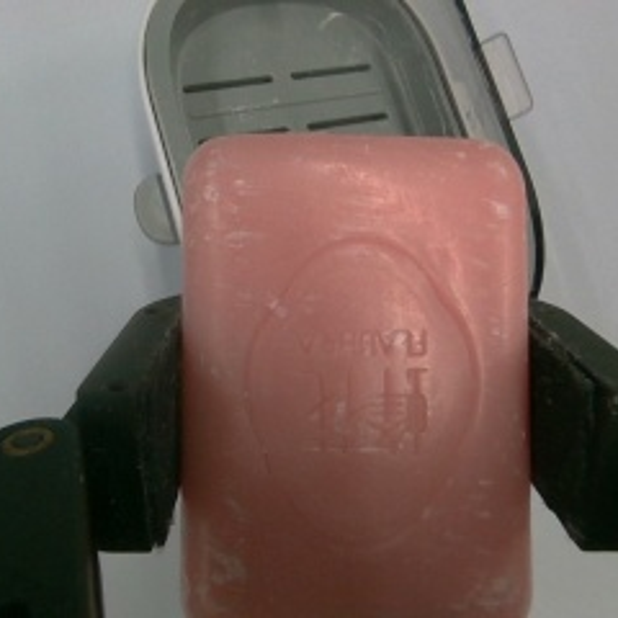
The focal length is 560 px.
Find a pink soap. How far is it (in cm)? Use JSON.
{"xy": [354, 292], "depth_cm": 7.9}
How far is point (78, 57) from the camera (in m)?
0.196
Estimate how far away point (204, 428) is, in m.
0.081
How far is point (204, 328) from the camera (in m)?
0.081
